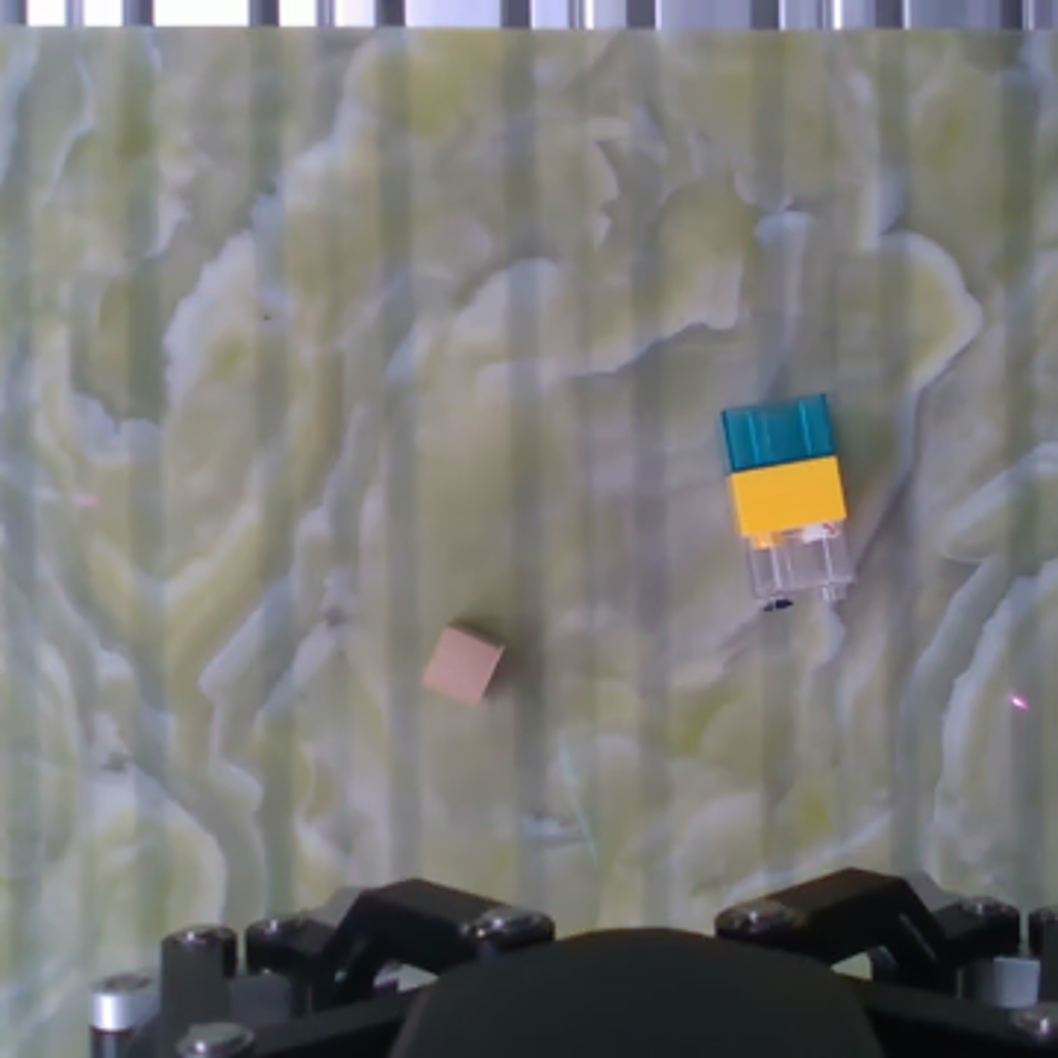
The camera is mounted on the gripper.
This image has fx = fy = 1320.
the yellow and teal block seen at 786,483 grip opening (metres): 0.03
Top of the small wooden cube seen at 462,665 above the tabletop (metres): 0.02
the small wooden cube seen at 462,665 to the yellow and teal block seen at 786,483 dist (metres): 0.11
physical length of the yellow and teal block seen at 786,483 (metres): 0.06
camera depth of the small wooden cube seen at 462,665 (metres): 0.41
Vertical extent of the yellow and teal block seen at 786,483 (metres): 0.03
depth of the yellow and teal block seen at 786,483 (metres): 0.40
